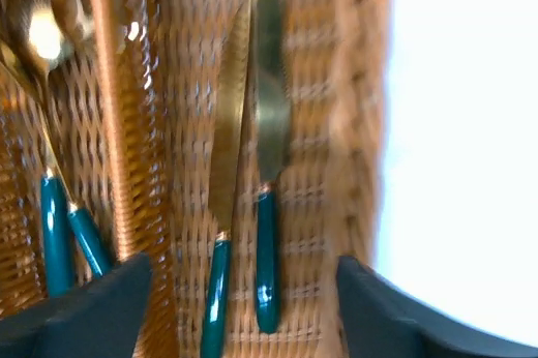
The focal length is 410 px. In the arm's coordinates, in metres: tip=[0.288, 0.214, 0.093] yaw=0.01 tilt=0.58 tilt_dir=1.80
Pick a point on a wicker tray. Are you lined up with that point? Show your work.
Wicker tray: pixel (135, 106)
Spot straight below the gripper: (265, 210)
Error right in the image ≈ -0.054 m
Error up in the image ≈ 0.055 m
Image right, in the arm's axes = (cos(yaw), sin(yaw)) = (cos(0.01), sin(0.01)) = (1.000, 0.010)
Image up, in the arm's axes = (-sin(yaw), cos(yaw)) = (-0.010, 1.000)
Move = error right × image right + error up × image up = -0.054 × (1.000, 0.010) + 0.055 × (-0.010, 1.000) = (-0.055, 0.054) m
Goal = tip + move = (0.288, 0.214) + (-0.055, 0.054) = (0.233, 0.268) m
Distance to move = √((-0.055)² + 0.054²) = 0.077 m
Lined up (within 0.02 m)? 0.077 ≥ 0.02, so no
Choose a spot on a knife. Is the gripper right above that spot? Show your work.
Knife: pixel (233, 75)
Spot straight below the gripper: (265, 210)
Error right in the image ≈ -0.017 m
Error up in the image ≈ 0.067 m
Image right, in the arm's axes = (cos(yaw), sin(yaw)) = (cos(0.01), sin(0.01)) = (1.000, 0.010)
Image up, in the arm's axes = (-sin(yaw), cos(yaw)) = (-0.010, 1.000)
Move = error right × image right + error up × image up = -0.017 × (1.000, 0.010) + 0.067 × (-0.010, 1.000) = (-0.018, 0.067) m
Goal = tip + move = (0.288, 0.214) + (-0.018, 0.067) = (0.270, 0.281) m
Distance to move = √((-0.018)² + 0.067²) = 0.069 m
Lined up (within 0.02 m)? 0.069 ≥ 0.02, so no
